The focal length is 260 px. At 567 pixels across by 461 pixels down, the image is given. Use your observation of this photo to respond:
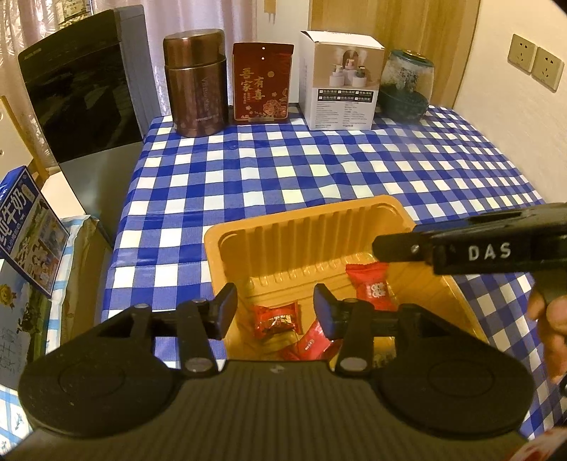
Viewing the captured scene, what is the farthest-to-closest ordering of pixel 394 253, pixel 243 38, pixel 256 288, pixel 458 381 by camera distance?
pixel 243 38 > pixel 256 288 > pixel 394 253 > pixel 458 381

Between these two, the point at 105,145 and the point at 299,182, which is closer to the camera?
the point at 299,182

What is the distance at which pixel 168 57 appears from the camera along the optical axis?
0.356m

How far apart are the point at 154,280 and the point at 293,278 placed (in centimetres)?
15.5

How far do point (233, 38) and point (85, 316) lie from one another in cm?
135.2

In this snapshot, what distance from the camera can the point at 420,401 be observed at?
0.137 feet

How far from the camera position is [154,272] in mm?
275

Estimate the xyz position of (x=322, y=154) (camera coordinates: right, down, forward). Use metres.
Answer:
(0.079, -0.120, 0.439)

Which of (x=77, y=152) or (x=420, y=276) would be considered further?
(x=77, y=152)

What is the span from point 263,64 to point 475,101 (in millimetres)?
636

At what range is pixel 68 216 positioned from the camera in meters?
0.716

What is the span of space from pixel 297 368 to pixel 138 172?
1.395 feet

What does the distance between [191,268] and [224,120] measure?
0.314 metres

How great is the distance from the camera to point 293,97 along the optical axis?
566mm

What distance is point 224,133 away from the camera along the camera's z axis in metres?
0.471

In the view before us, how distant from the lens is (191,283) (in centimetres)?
27.0

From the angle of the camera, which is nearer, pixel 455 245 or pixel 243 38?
pixel 455 245

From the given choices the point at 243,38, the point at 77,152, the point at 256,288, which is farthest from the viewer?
the point at 243,38

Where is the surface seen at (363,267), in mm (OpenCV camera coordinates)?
(90, 45, 261)

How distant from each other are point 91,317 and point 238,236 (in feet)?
2.331

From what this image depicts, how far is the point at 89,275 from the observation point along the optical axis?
67.5cm

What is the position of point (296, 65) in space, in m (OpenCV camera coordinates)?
(0.047, -0.370, 0.536)

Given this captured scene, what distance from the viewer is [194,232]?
1.039 ft
